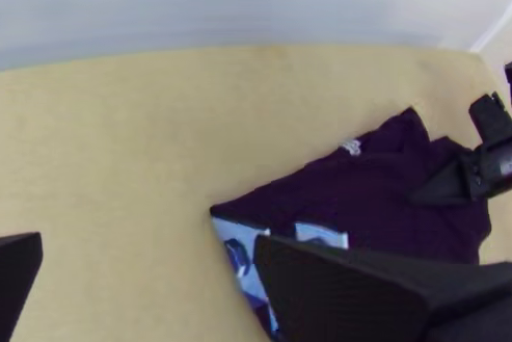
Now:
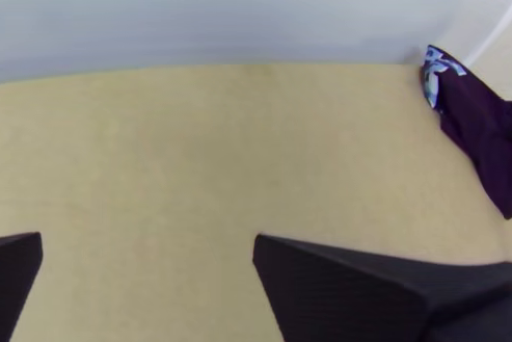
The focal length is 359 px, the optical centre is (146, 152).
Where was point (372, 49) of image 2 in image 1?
[383, 30]
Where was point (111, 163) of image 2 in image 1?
[120, 151]
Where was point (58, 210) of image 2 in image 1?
[67, 202]
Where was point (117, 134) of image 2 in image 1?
[126, 120]
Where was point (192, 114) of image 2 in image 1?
[204, 98]
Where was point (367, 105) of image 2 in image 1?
[381, 87]
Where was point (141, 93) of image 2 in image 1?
[150, 76]
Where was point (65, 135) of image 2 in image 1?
[72, 123]
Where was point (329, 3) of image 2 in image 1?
out of view
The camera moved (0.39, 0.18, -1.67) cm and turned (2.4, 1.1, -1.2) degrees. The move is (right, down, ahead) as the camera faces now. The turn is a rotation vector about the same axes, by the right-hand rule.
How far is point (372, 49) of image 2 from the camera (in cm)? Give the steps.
In image 1: (383, 30)
Lens distortion: too large to triangulate
Depth ≈ 58.4 cm
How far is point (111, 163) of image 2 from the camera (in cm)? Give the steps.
In image 1: (120, 151)
Lens distortion: small
With the camera's turn undone = (120, 151) rotated by (-2.4, -1.1, 1.2) degrees = (113, 165)
Disparity in x = 113 − 111 = 2 px, too small to triangulate
Depth ≈ 34.5 cm
